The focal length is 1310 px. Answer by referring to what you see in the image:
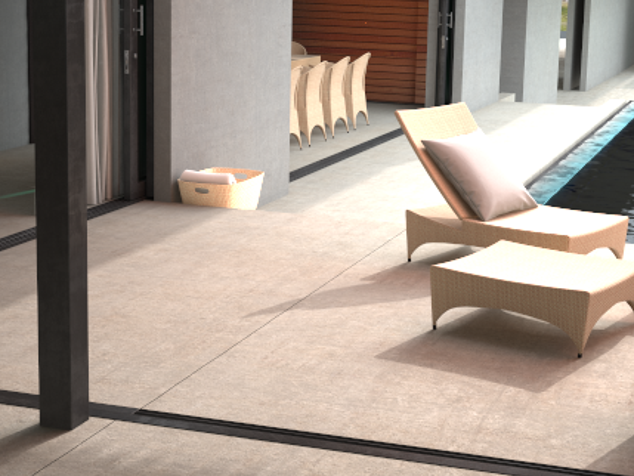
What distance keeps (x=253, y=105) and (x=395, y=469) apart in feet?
19.8

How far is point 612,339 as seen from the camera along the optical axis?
5.79m

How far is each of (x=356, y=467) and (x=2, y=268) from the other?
3.23m

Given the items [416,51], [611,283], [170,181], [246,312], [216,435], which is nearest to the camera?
[216,435]

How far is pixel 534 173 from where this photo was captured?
12.2 meters

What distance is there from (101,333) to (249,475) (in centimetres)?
177

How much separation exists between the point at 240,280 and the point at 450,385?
6.16 feet

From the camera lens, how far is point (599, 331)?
19.4 ft

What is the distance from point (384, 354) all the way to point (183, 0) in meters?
3.93

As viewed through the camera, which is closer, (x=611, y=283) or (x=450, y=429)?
(x=450, y=429)

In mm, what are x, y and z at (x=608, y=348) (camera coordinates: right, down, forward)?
(1273, 481, 5655)

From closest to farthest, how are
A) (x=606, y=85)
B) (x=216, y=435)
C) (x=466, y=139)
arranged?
(x=216, y=435)
(x=466, y=139)
(x=606, y=85)

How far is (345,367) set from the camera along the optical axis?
5.34 meters

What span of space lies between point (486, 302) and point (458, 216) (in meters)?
1.29

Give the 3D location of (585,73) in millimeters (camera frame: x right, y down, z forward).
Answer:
(5597, -3430, 26802)

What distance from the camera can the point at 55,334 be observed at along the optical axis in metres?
4.49

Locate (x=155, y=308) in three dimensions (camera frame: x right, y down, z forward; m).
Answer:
(-0.75, 0.33, 6.18)

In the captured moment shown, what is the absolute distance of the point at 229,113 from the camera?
9.54m

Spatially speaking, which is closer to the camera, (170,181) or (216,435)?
(216,435)

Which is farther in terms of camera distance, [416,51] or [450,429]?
[416,51]

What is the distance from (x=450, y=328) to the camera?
5.91 m

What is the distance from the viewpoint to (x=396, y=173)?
473 inches

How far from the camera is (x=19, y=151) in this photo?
10.7 meters
